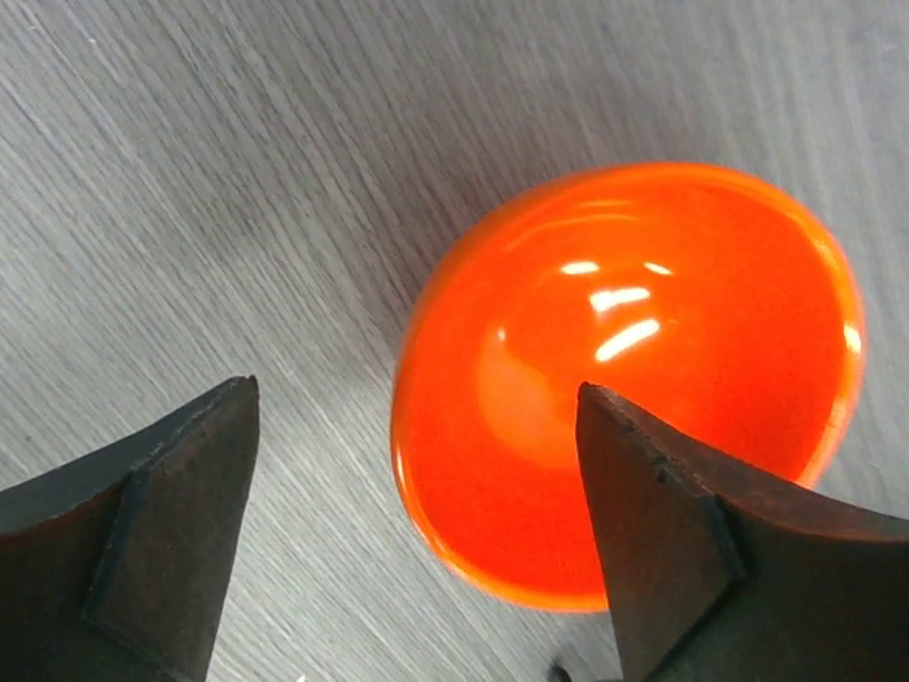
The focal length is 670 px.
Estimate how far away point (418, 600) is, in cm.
23.1
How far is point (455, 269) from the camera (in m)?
0.131
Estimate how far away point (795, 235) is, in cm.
14.0
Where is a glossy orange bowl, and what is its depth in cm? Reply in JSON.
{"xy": [651, 280], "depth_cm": 16.5}
